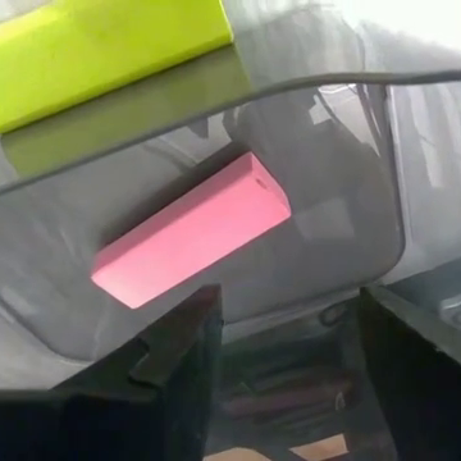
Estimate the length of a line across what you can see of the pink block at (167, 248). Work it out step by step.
Physical size ≈ 8.1 cm
Endpoints: (104, 290), (274, 180)
Size in the image = √((274 - 104)² + (290 - 180)²) = 202 px
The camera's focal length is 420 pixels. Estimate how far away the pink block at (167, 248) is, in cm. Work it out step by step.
Depth = focal length · physical size / size in the image = 420 · 8.1 / 202 = 16.8 cm
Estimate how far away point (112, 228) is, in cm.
16.7
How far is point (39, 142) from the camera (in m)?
0.12
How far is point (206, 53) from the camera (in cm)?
11.9
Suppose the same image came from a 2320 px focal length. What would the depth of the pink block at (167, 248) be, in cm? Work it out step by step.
Depth = focal length · physical size / size in the image = 2320 · 8.1 / 202 = 93.0 cm
